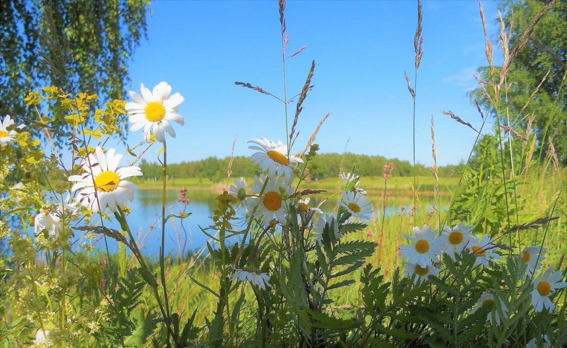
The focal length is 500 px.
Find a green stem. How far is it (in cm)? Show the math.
Pixel: (163, 244)
Endpoints: (164, 140), (168, 346)
Span in the image = √((168 - 164)² + (346 - 140)²) = 206 px
Real span ≈ 15.8 cm
Distance = focal length · real span / span in the image = 500 · 15.8 / 206 = 38.3 cm
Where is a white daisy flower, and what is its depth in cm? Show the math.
Pixel: (105, 181)
Endpoints: (70, 189), (141, 173)
Span in the image = √((141 - 70)² + (189 - 173)²) = 73 px
Real span ≈ 5.6 cm
Distance = focal length · real span / span in the image = 500 · 5.6 / 73 = 38.4 cm
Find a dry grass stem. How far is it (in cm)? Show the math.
Pixel: (434, 158)
Endpoints: (432, 114), (437, 200)
Span in the image = √((437 - 432)² + (200 - 114)²) = 86 px
Real span ≈ 10.1 cm
Distance = focal length · real span / span in the image = 500 · 10.1 / 86 = 58.7 cm
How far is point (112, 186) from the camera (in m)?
0.393
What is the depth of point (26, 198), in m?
0.407
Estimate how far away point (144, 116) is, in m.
0.400
